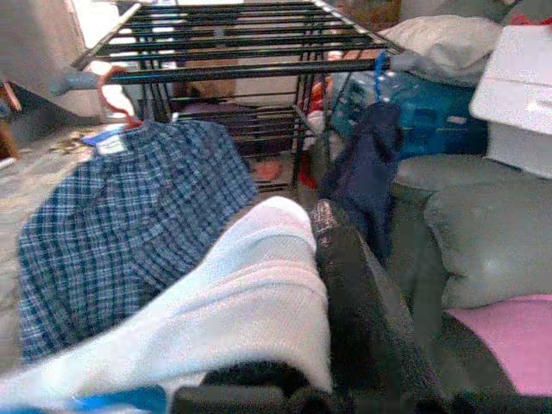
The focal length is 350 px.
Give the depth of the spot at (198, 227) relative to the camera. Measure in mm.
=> roughly 640 millimetres
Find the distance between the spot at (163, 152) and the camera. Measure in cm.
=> roughly 56.8 centimetres
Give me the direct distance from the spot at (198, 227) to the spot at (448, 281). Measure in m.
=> roughly 0.471 metres
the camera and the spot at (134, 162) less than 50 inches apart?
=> yes
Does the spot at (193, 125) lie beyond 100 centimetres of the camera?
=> no
